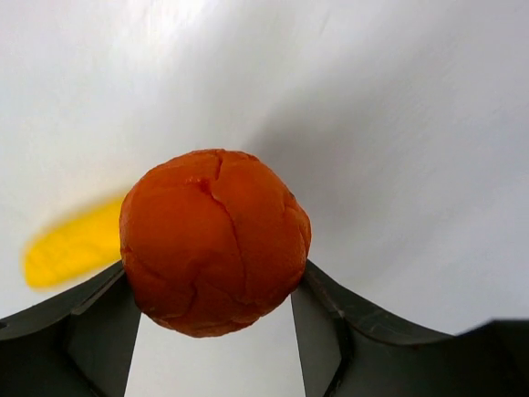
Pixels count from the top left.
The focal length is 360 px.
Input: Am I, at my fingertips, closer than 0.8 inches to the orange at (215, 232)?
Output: no
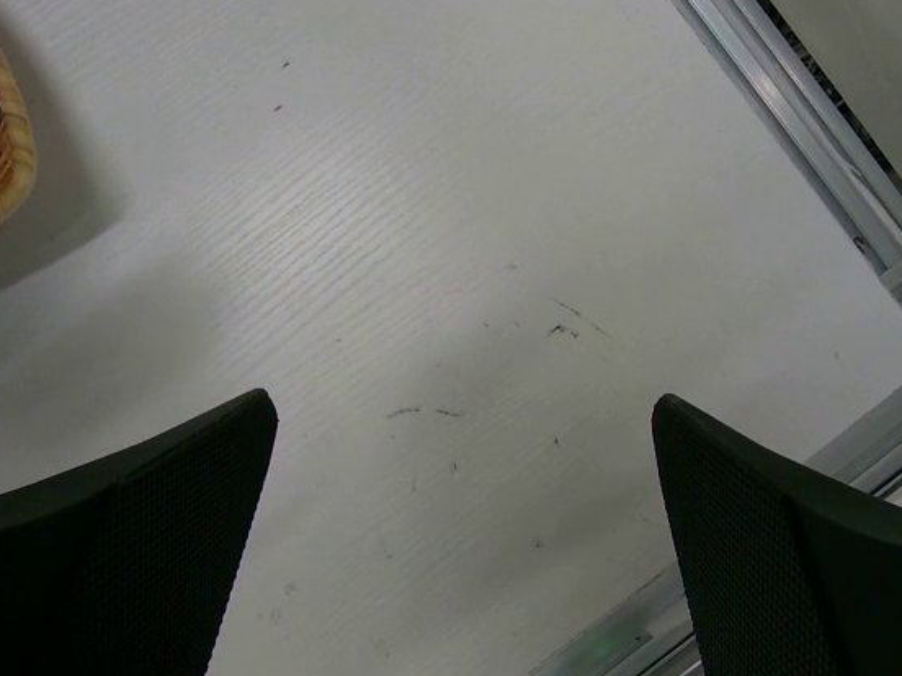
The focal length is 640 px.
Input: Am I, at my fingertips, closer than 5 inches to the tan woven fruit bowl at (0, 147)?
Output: no
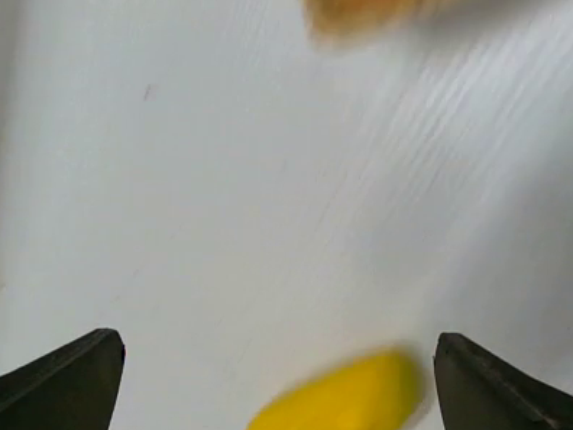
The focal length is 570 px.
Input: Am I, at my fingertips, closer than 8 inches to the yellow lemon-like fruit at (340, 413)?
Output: yes
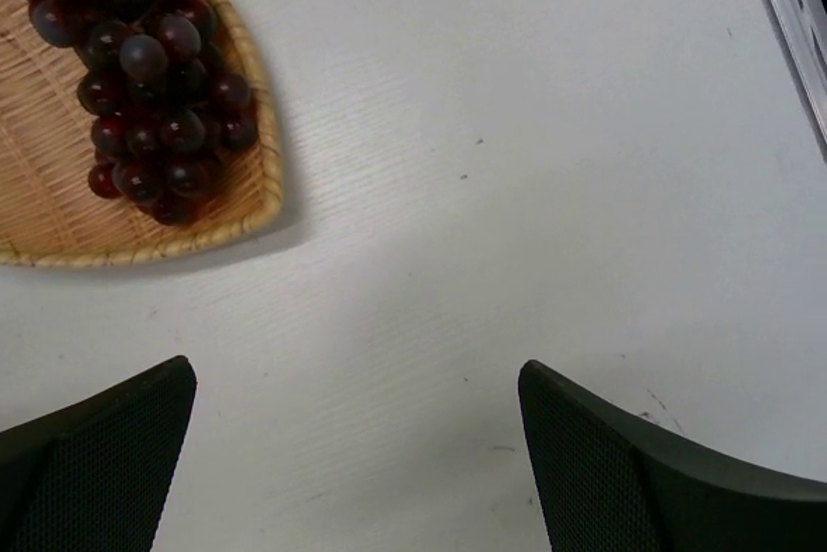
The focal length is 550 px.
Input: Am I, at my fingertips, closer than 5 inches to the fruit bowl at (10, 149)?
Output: no
